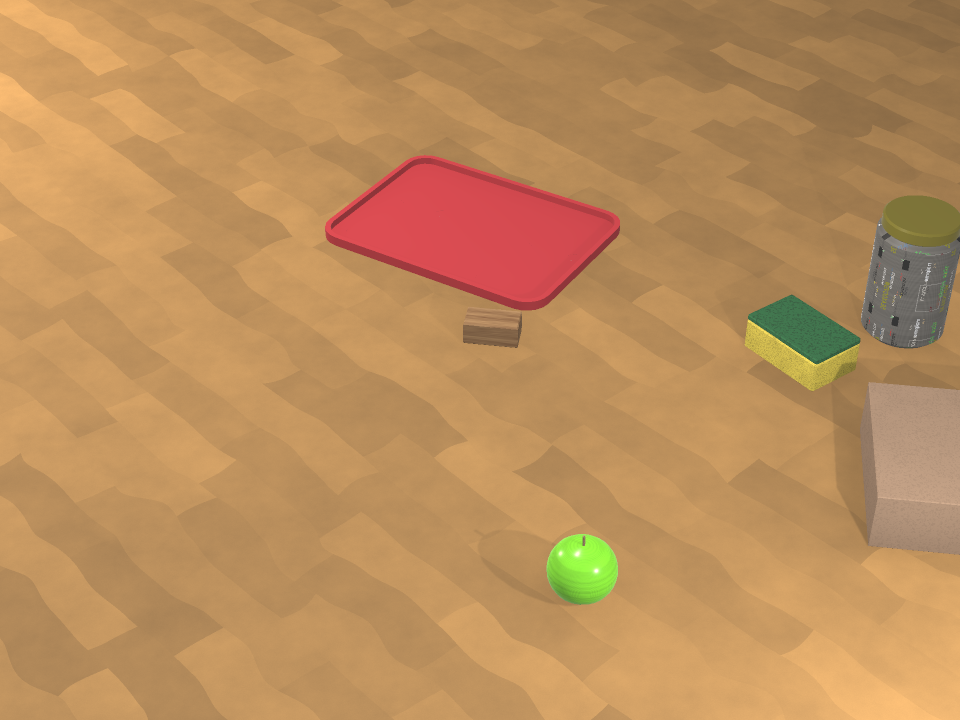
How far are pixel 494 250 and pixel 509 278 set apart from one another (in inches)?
2.31

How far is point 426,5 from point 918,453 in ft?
3.85

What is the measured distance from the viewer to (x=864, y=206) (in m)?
1.97

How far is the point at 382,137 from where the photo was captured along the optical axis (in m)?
2.10

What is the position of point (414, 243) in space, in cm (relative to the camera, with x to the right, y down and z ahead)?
(-7.4, -13.2, 189.3)

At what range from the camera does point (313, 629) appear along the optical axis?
1.41 metres

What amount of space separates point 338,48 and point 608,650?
3.806 ft

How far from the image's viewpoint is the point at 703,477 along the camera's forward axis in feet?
5.17

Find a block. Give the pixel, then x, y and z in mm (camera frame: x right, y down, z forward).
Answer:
(492, 327), at (13, -34, 1727)

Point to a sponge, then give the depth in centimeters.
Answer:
(802,342), 168.1 centimeters

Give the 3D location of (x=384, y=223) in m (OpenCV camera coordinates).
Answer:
(-0.110, -0.158, 1.927)

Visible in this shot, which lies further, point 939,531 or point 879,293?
point 879,293

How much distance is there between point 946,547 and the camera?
148.9 cm

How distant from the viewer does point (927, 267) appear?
1.68 metres

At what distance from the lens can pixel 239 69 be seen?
224.1 centimetres

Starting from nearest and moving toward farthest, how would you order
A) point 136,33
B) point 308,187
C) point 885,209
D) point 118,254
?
point 885,209 < point 118,254 < point 308,187 < point 136,33

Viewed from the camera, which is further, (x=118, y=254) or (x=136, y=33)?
(x=136, y=33)

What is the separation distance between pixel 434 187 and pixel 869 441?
66.7cm

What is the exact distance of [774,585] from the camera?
146.0cm
